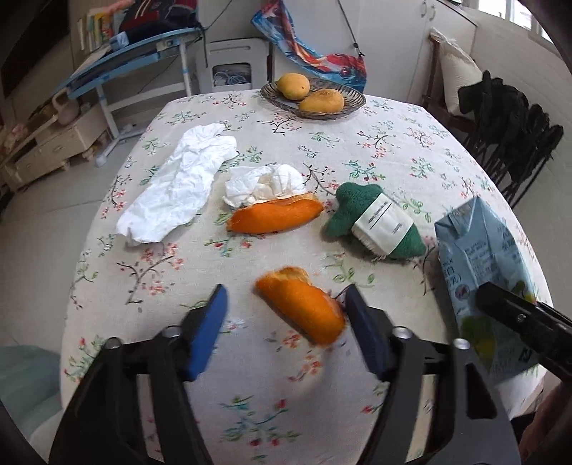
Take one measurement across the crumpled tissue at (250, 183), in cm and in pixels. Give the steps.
True size ≈ 5.7 cm
Edges: (224, 190), (300, 173)
Apparent size = √((300 − 224)² + (190 − 173)²) = 78 px
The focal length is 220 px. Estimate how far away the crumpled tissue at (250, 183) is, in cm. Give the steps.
Distance = focal length × true size / apparent size = 220 × 5.7 / 78 = 16.1 cm
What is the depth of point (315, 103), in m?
0.23
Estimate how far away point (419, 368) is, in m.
0.05
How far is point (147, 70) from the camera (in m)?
0.84
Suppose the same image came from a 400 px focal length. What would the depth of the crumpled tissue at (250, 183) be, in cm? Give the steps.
Distance = focal length × true size / apparent size = 400 × 5.7 / 78 = 29.2 cm
